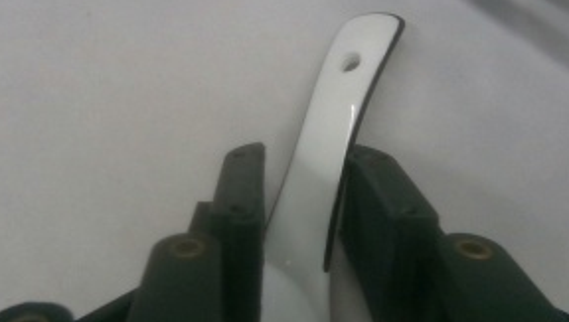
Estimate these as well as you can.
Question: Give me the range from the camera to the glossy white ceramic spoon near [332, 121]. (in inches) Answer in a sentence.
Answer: The estimated depth of the glossy white ceramic spoon near [332, 121] from the camera is 3.8 inches.

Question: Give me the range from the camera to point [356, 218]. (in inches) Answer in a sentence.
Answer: The estimated depth of point [356, 218] from the camera is 3.4 inches.

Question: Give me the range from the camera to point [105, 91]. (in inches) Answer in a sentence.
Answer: The estimated depth of point [105, 91] from the camera is 5.1 inches.

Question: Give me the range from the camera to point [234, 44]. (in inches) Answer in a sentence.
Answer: The estimated depth of point [234, 44] from the camera is 5.0 inches.

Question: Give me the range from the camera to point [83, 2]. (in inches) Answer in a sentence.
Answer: The estimated depth of point [83, 2] from the camera is 5.4 inches.

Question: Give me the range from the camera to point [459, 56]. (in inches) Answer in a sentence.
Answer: The estimated depth of point [459, 56] from the camera is 4.6 inches.

